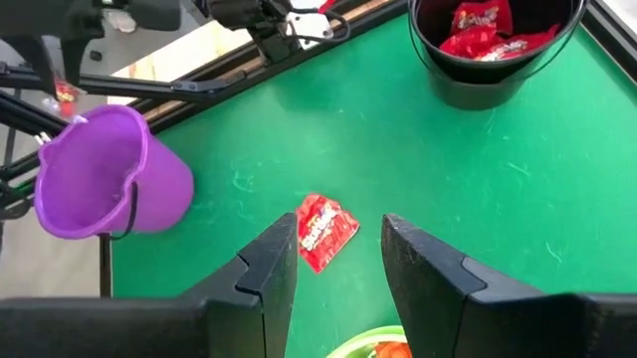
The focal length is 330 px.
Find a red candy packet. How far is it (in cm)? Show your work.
Pixel: (328, 225)
Opposite edges: (295, 210), (339, 249)
Span in the image = √((339 − 295)² + (249 − 210)²) = 59 px
Actual span ≈ 7.4 cm
Depth = focal length × actual span / span in the image = 330 × 7.4 / 59 = 41.4 cm
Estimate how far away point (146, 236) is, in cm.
48.8
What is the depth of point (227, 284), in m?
0.061
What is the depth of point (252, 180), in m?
0.461
